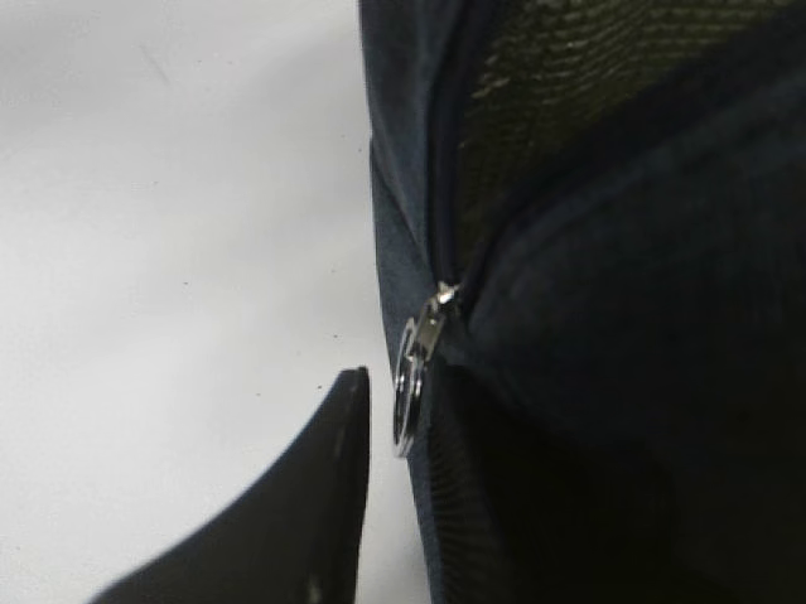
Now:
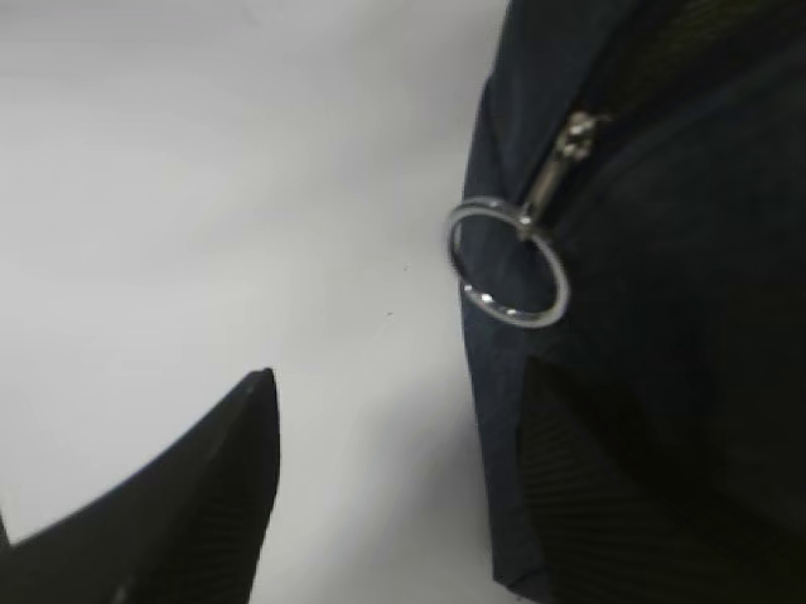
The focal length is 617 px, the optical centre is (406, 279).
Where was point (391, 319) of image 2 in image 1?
[308, 393]
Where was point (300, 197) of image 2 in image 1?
[206, 264]
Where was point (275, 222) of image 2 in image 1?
[178, 294]
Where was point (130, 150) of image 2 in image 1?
[19, 229]
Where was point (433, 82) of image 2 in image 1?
[346, 129]
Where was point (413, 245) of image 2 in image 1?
[329, 307]
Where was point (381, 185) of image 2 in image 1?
[294, 244]
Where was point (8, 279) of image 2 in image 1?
out of view
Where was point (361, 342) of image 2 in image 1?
[274, 422]
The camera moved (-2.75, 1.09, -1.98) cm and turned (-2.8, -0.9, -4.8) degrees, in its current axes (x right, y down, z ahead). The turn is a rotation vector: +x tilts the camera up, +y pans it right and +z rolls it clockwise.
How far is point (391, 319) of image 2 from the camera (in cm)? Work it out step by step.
In image 1: (308, 393)
Lens distortion: small
Corrected for the turn = (308, 393) rotated by (2.8, 0.9, 4.8) degrees = (311, 354)
Shift in x = 311 − 391 = -80 px
Pixels from centre = 311 − 406 = -95 px
Depth = (focal length × move right − pixels from centre × move ahead) / shift = (617 × (-2.75) − (-95) × (-1.98)) / (-80) = (-1696.75 − 188.1) / (-80) = -1884.85 / (-80) = 23.6 cm
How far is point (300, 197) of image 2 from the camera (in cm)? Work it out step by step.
In image 1: (206, 264)
Lens distortion: small
Corrected for the turn = (206, 264) rotated by (2.8, 0.9, 4.8) degrees = (219, 218)
Shift in x = 219 − 300 = -81 px
Pixels from centre = 219 − 406 = -187 px
Depth = (focal length × move right − pixels from centre × move ahead) / shift = (617 × (-2.75) − (-187) × (-1.98)) / (-81) = (-1696.75 − 370.26) / (-81) = -2067.01 / (-81) = 25.5 cm
